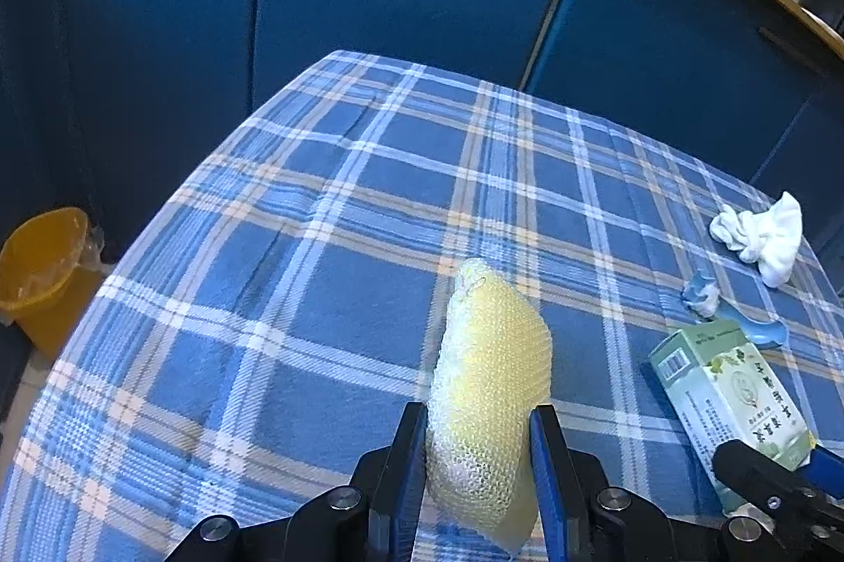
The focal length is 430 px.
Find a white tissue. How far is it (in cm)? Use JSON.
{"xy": [768, 237], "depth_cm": 28.3}
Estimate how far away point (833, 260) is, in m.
0.86
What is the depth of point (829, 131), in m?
0.57
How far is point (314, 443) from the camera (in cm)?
13.5
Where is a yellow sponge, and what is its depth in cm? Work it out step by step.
Location: (495, 354)
Edges: (429, 399), (531, 410)
Size in the image = sqrt((531 - 429)^2 + (410 - 399)^2) = 103 px
Real size: about 2.9 cm
Distance = focal length * real size / size in the image = 430 * 2.9 / 103 = 12.1 cm
